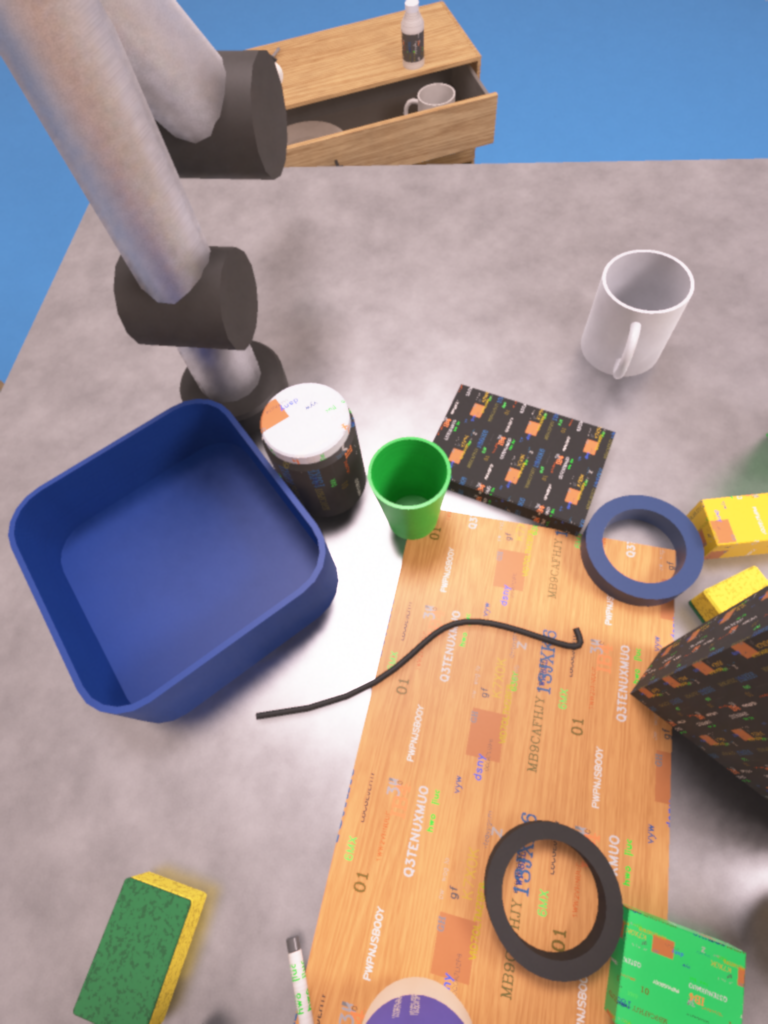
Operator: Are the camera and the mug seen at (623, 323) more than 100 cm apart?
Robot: No
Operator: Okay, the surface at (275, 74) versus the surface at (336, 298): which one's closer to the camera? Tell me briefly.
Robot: The surface at (275, 74), I think.
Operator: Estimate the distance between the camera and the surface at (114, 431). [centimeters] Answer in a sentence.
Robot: That's 67.7 cm.
